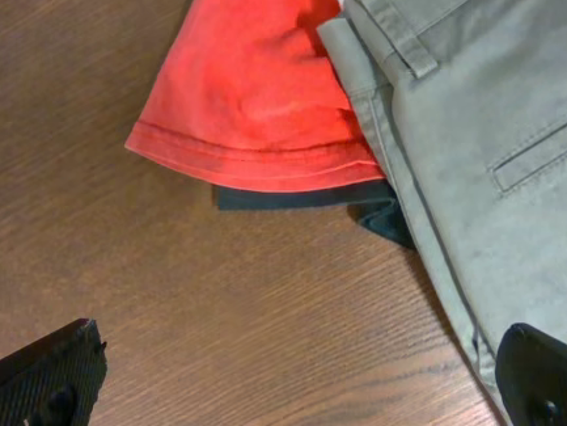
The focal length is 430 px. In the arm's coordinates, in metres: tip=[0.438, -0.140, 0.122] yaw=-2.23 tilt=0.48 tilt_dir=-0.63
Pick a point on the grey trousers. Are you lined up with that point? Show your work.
Grey trousers: at (529, 64)
Spot straight below the gripper: (305, 266)
Offset right in the image ≈ 0.099 m
Offset up in the image ≈ 0.093 m
Image right, in the arm's axes = (cos(yaw), sin(yaw)) = (cos(-2.23), sin(-2.23)) = (-0.612, -0.790)
Image up, in the arm's axes = (-sin(yaw), cos(yaw)) = (0.790, -0.612)
Move = offset right · image right + offset up · image up = 0.099 · (-0.612, -0.790) + 0.093 · (0.790, -0.612) = (0.013, -0.135) m
New position = tip + move = (0.438, -0.140) + (0.013, -0.135) = (0.451, -0.275) m
Length of the move = √(0.013² + (-0.135)²) = 0.136 m
Lined up (within 0.02 m)? 0.136 ≥ 0.02, so no
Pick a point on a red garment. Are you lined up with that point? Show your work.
Red garment: at (246, 123)
Spot straight below the gripper: (305, 266)
Offset right in the image ≈ -0.031 m
Offset up in the image ≈ 0.074 m
Image right, in the arm's axes = (cos(yaw), sin(yaw)) = (cos(-2.23), sin(-2.23)) = (-0.612, -0.790)
Image up, in the arm's axes = (-sin(yaw), cos(yaw)) = (0.790, -0.612)
Move = offset right · image right + offset up · image up = -0.031 · (-0.612, -0.790) + 0.074 · (0.790, -0.612) = (0.077, -0.021) m
New position = tip + move = (0.438, -0.140) + (0.077, -0.021) = (0.515, -0.161) m
Length of the move = √(0.077² + (-0.021)²) = 0.080 m
Lined up (within 0.02 m)? 0.080 ≥ 0.02, so no
